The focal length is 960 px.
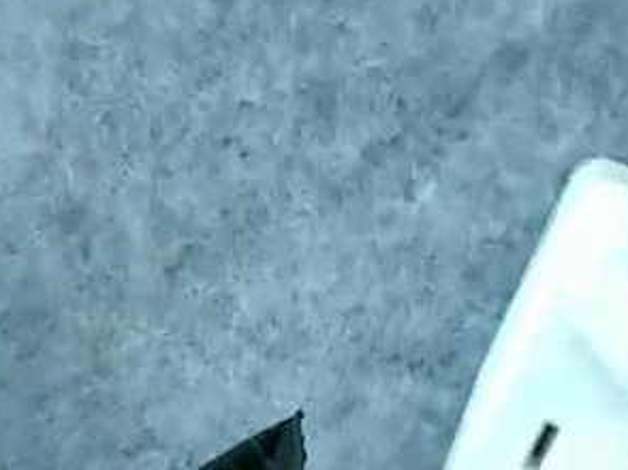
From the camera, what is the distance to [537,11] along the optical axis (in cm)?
11.9

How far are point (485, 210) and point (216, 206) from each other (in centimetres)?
3.7

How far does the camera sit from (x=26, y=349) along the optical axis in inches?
5.83

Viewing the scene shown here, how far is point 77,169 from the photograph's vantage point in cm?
13.9

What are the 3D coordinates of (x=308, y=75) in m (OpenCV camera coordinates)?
(-0.001, -0.021, 0.128)

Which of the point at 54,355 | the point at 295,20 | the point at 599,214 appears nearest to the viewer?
the point at 599,214

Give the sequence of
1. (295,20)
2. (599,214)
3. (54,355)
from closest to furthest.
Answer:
(599,214) < (295,20) < (54,355)

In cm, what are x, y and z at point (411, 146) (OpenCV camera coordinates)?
(1.3, -1.1, 12.6)

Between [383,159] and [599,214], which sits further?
[383,159]

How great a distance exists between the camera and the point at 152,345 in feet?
0.47

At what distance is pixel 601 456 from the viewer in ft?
0.36

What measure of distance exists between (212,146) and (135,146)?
0.01 metres

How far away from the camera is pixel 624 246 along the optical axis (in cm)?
10.5

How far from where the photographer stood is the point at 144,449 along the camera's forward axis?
0.480 feet

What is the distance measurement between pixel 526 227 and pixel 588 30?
0.03m

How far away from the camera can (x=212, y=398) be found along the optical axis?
0.464 feet

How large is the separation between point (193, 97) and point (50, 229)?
0.03 meters

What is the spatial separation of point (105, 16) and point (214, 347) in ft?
0.16

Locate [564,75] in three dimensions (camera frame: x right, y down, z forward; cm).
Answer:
(3.1, -1.9, 11.9)

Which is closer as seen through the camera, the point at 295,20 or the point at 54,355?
the point at 295,20

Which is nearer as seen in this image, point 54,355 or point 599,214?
point 599,214

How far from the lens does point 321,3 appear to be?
4.93 inches

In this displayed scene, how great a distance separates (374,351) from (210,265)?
0.086ft
